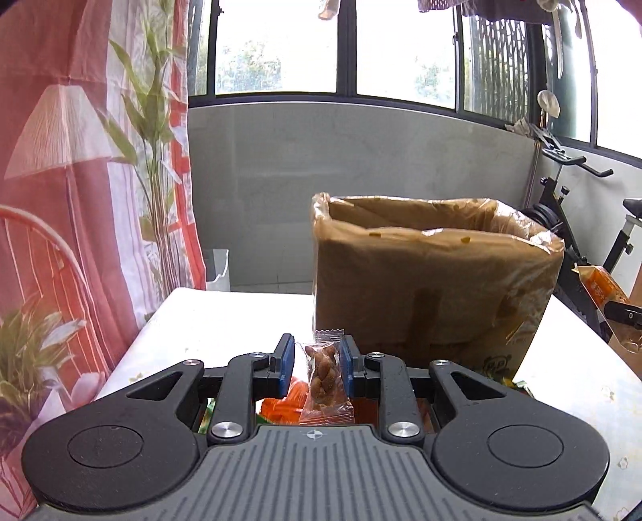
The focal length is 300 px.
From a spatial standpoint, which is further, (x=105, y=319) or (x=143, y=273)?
(x=143, y=273)

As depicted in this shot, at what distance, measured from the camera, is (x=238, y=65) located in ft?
4.218

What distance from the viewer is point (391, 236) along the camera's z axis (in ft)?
0.869

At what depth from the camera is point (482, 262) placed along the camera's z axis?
0.864 ft

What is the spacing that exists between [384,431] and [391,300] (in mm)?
237

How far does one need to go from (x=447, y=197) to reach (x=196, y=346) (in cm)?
162.9

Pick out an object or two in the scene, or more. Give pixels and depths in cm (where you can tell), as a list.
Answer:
- orange pack (602, 289)
- brown cardboard box (433, 281): 27.7 cm

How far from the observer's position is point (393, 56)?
1367 millimetres

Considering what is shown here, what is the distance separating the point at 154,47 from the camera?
439mm

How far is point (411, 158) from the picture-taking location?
4.917ft

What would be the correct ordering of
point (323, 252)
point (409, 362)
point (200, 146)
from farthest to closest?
point (200, 146) → point (409, 362) → point (323, 252)

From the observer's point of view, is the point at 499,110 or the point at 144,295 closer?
the point at 144,295

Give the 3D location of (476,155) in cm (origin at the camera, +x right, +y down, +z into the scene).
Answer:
(97.6, -70.5, 153.8)

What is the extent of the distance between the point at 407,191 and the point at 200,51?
140.4 cm

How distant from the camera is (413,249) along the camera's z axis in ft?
0.865

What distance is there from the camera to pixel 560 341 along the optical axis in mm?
430

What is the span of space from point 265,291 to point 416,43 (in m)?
1.747

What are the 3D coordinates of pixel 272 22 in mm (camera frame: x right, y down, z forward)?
(-233, -1340, 1192)
